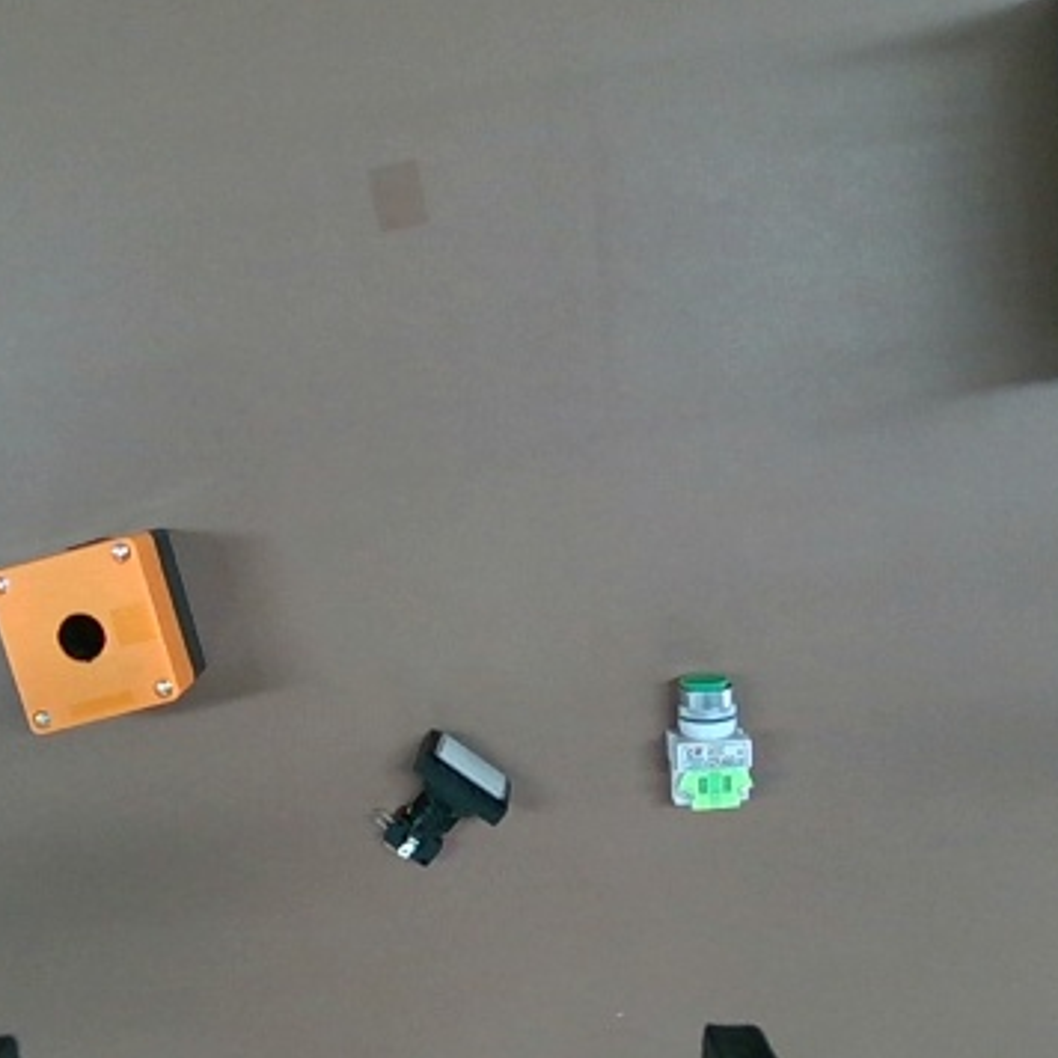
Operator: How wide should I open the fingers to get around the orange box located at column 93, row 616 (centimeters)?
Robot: 8.1 cm.
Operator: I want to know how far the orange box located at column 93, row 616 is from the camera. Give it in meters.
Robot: 0.513 m.
